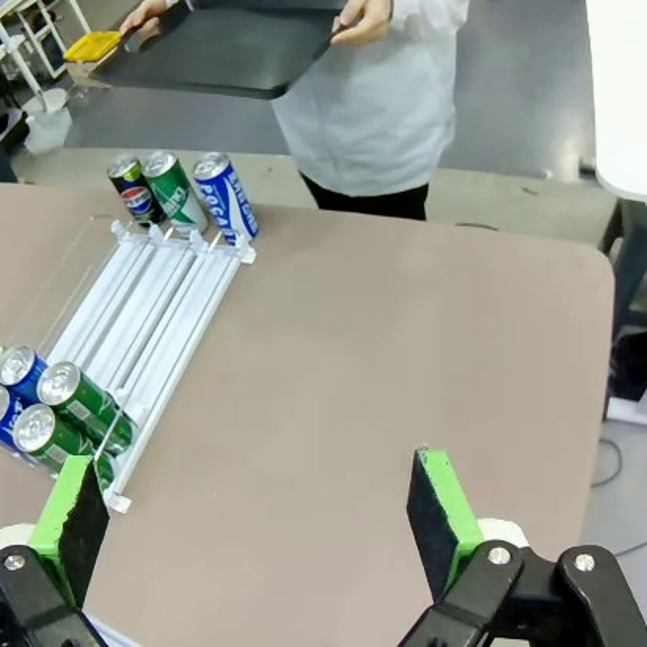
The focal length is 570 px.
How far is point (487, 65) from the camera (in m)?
2.426
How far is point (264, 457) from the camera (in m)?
0.589
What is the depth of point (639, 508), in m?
1.138
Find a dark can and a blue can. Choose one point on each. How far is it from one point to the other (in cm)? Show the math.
Dark can: at (127, 168), depth ≈ 78.6 cm
Blue can: at (19, 371), depth ≈ 56.7 cm
Gap across the image ≈ 26.6 cm
Depth gap = 78.6 - 56.7 = 21.9 cm
Total distance = sqrt(gap across the image^2 + depth gap^2) = sqrt(26.6^2 + 21.9^2) = 34.5 cm
